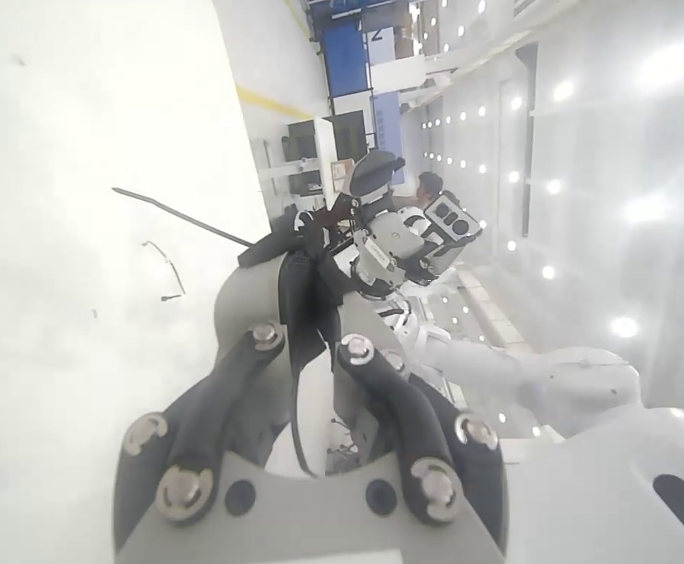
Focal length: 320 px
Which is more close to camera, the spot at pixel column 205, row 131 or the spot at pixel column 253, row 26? The spot at pixel column 205, row 131
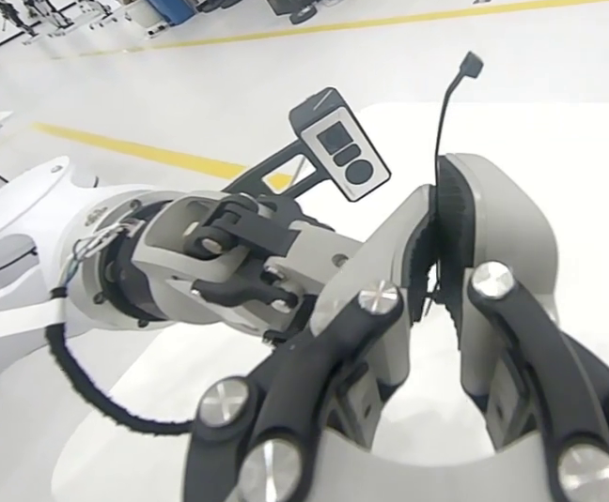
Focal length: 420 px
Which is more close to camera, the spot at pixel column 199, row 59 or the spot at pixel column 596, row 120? The spot at pixel column 596, row 120
